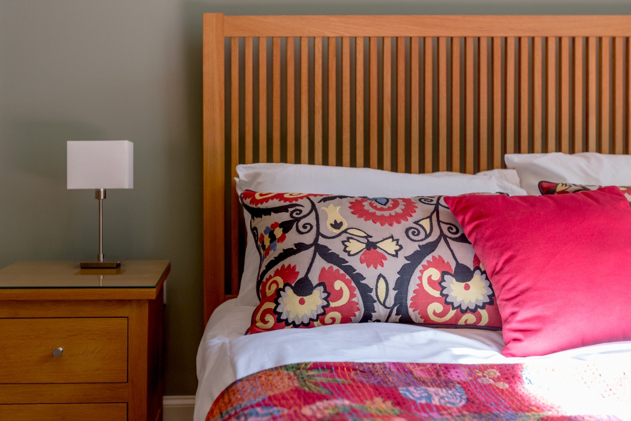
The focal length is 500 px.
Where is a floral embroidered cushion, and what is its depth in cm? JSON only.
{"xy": [364, 262], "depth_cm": 101.4}
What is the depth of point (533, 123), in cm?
149.2
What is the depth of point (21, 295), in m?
1.160
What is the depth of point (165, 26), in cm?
153.9
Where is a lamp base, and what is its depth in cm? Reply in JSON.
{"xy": [100, 264], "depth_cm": 135.3}
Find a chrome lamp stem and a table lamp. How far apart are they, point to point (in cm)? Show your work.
Chrome lamp stem: pixel (100, 198), depth: about 136.6 cm
Table lamp: pixel (100, 177), depth: about 131.8 cm
Difference in the image plane: about 5.9 cm
Depth difference = 136.6 - 131.8 = 4.8 cm
Straight-line distance = sqrt(difference in the image plane^2 + depth difference^2) = sqrt(5.9^2 + 4.8^2) = 7.6 cm
